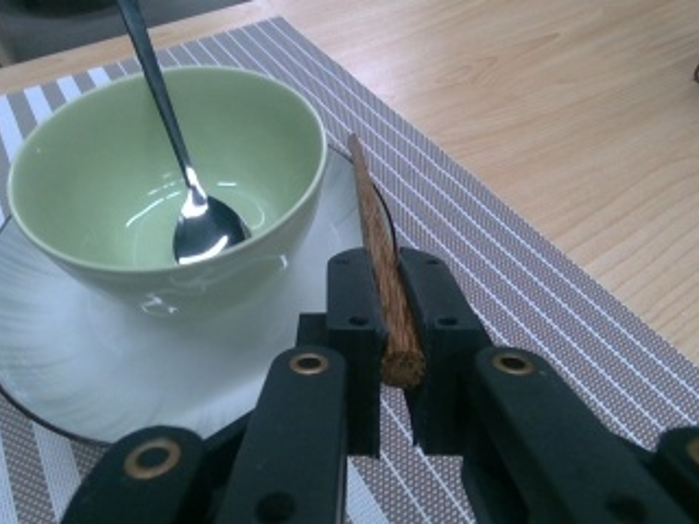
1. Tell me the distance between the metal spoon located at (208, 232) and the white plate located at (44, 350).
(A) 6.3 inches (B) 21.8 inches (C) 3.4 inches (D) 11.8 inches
(C) 3.4 inches
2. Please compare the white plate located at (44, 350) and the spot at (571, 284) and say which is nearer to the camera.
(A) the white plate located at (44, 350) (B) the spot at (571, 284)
(A) the white plate located at (44, 350)
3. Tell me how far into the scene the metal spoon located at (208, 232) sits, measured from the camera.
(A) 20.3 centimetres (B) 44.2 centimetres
(A) 20.3 centimetres
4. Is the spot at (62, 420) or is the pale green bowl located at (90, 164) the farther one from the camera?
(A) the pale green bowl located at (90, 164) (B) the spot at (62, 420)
(A) the pale green bowl located at (90, 164)
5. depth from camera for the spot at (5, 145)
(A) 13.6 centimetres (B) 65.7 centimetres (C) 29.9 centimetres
(C) 29.9 centimetres
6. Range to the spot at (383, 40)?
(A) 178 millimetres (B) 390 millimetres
(B) 390 millimetres
